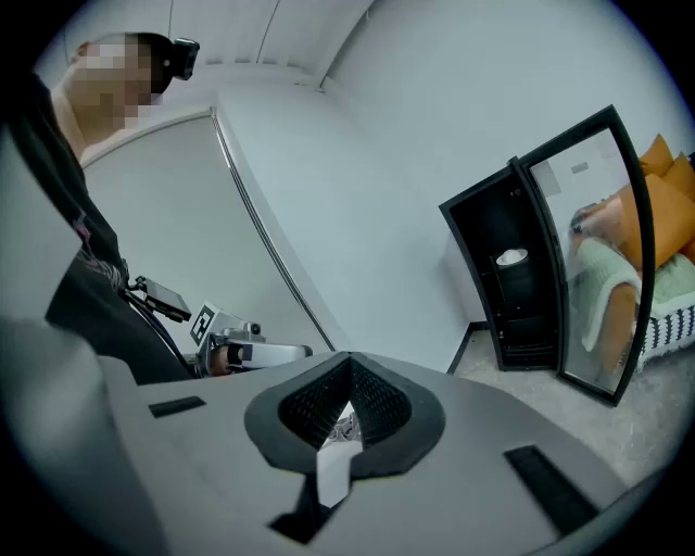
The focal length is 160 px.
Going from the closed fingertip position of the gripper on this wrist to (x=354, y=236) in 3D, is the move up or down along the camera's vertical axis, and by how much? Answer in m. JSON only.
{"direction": "up", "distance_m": 0.247}

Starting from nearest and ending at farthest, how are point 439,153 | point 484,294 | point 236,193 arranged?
point 484,294 → point 236,193 → point 439,153

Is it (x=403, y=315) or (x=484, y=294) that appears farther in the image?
(x=403, y=315)

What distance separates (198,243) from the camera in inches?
25.21

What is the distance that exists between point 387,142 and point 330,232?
1.028m

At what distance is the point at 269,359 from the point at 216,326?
88mm

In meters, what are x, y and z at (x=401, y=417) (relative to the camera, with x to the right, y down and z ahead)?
(0.023, 0.064, 0.057)

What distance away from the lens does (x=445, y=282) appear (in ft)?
3.703

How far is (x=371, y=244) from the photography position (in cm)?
89.1

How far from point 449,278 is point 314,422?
1348mm

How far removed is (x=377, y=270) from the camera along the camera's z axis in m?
0.865

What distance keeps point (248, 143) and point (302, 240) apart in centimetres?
65.6

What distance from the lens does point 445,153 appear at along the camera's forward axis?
88.9 cm

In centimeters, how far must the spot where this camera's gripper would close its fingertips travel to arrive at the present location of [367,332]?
69.1

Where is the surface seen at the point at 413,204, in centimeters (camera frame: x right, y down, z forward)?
(49.5, -53.6, 118.0)

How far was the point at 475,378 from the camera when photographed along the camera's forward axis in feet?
2.559

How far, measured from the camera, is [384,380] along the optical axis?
7.0 cm

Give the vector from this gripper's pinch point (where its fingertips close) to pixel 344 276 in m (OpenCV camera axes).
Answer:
(-0.017, -0.038, 0.658)

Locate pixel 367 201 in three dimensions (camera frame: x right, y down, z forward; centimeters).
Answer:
(10.9, -44.3, 96.1)

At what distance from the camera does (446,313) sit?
1.062 meters

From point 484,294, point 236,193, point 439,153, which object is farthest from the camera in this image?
point 439,153

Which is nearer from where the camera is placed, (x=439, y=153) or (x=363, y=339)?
(x=363, y=339)

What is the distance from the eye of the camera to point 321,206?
794 millimetres

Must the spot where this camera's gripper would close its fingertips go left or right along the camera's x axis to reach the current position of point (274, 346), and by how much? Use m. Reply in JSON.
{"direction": "left", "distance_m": 0.078}

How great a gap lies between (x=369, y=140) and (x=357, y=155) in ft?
1.122

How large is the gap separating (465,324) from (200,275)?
69.83 inches

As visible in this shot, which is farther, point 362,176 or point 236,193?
point 362,176
